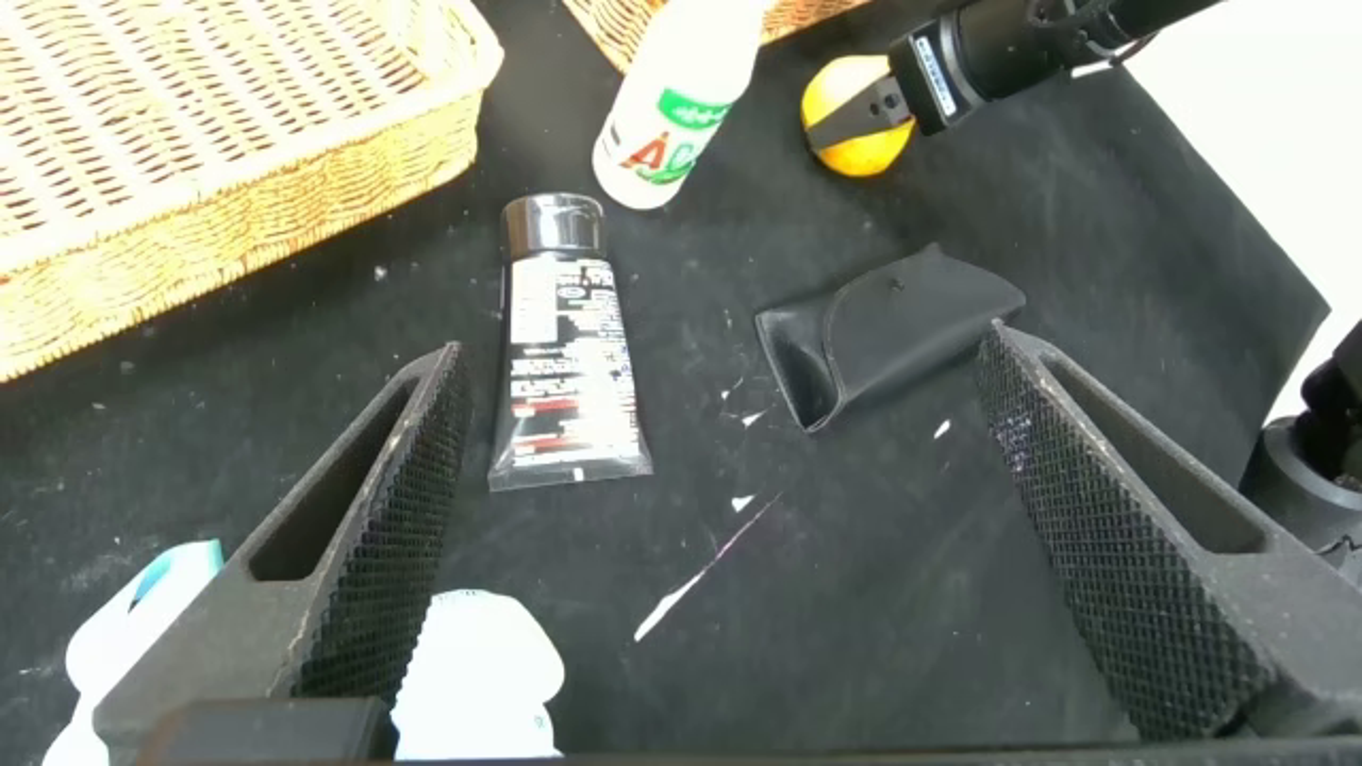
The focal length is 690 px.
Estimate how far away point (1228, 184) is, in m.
0.65
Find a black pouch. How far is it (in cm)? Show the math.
Pixel: (854, 341)
Opposite edges: (867, 272), (918, 375)
Span in the image = √((918 - 867)² + (375 - 272)²) = 115 px
Actual span ≈ 6.5 cm
Distance = focal length × actual span / span in the image = 690 × 6.5 / 115 = 39.0 cm
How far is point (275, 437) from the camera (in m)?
0.27
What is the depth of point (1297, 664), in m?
0.07
